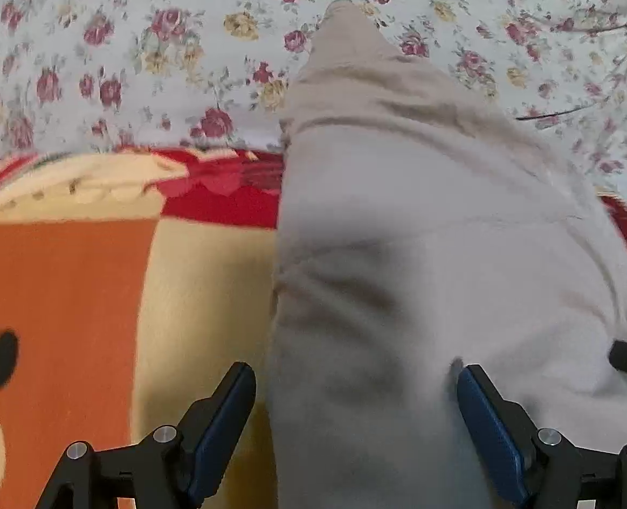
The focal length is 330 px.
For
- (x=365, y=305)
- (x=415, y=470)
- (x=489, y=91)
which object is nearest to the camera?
(x=415, y=470)

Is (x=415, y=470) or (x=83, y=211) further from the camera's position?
(x=83, y=211)

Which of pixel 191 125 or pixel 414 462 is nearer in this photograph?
pixel 414 462

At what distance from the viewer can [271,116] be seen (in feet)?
0.814

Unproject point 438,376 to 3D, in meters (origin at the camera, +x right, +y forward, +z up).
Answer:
(0.042, 0.103, -0.042)

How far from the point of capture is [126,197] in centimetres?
22.6

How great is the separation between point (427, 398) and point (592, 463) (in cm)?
5.9

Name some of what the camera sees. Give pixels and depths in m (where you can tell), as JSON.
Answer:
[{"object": "floral sheet", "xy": [144, 44], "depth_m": 0.195}, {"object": "beige garment", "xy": [414, 286]}, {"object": "orange patterned blanket", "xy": [63, 286]}]

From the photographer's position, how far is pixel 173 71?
0.211m

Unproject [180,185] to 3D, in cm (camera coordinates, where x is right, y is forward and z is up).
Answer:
(-10.4, 24.1, 5.5)

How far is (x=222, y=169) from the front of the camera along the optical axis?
0.256 meters

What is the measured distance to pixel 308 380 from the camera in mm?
109

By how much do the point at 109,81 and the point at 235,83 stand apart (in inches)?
4.12

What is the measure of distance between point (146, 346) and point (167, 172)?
151 mm

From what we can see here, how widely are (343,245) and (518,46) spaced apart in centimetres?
33.8

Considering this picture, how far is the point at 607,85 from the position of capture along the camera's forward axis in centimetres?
28.7

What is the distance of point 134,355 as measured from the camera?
0.490 feet

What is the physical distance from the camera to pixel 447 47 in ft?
0.816
